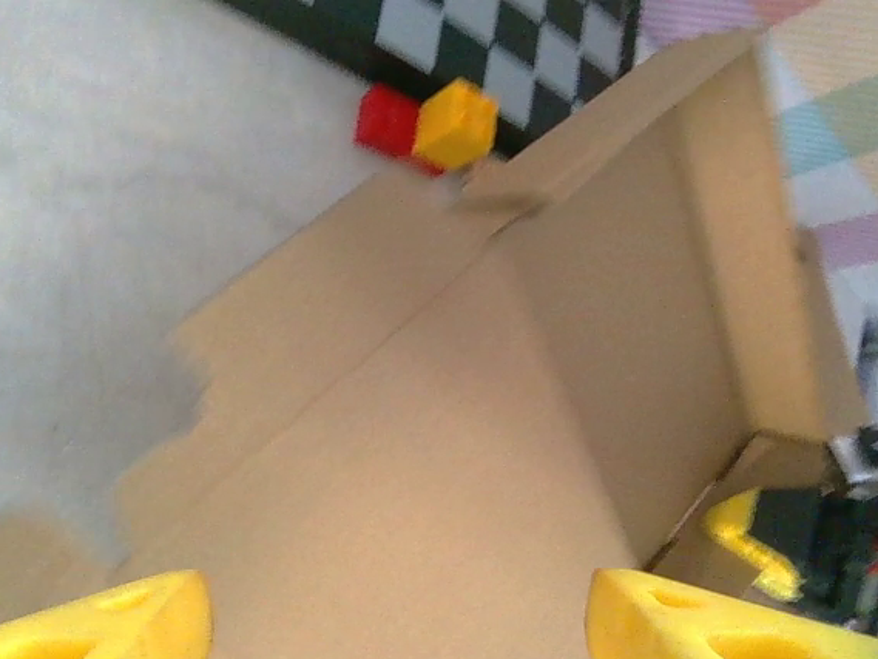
Prompt: Which way must the yellow cube at 457,124 move, left or right in the image, to line up with the gripper?
Response: left

Prompt: What camera-frame translation would place the yellow cube at 457,124 exactly where the small red cube at 388,121 is (left/right, up/down, forward/back)? A rough figure will do.
Response: left 40mm, up 10mm, forward 20mm

